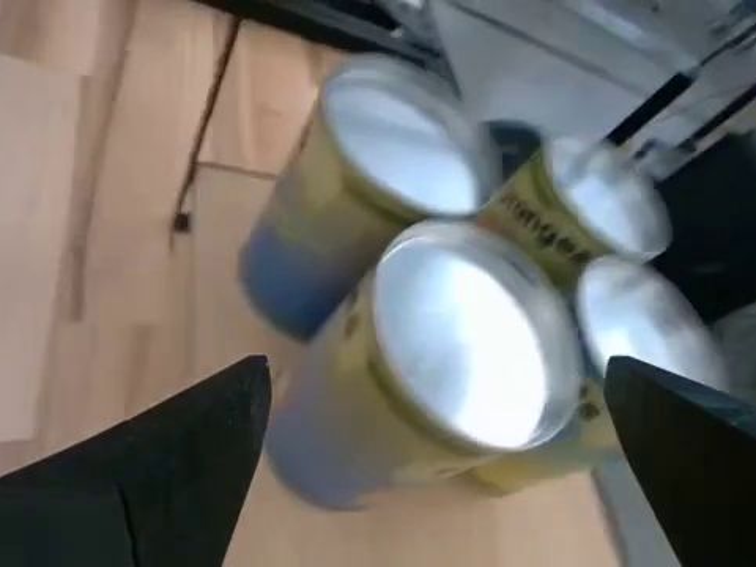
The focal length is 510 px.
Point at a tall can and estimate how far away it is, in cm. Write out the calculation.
Location: (578, 210)
Edge pixels: (525, 164), (623, 255)
Apparent size = √((623 − 525)² + (255 − 164)²) = 134 px
Real size ≈ 5.4 cm
Distance from the camera = focal length × real size ÷ apparent size = 510 × 5.4 ÷ 134 = 20.6 cm
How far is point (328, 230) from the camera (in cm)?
17.0
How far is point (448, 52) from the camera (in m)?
0.476
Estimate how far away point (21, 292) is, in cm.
21.8
